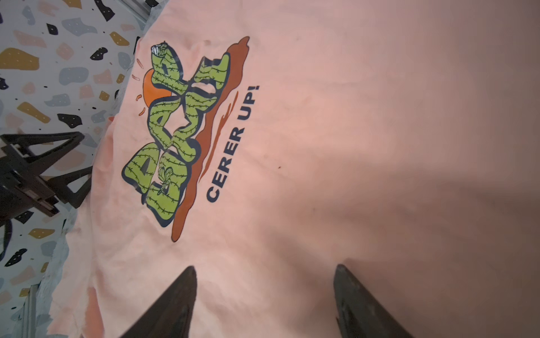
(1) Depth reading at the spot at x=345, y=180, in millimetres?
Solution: About 107 mm
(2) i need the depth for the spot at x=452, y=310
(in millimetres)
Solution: About 73 mm
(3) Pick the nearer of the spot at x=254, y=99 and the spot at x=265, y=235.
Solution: The spot at x=265, y=235
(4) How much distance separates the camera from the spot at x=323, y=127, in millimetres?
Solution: About 123 mm
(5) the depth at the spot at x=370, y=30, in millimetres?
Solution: About 122 mm
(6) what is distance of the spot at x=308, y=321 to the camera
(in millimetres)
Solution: About 100 mm
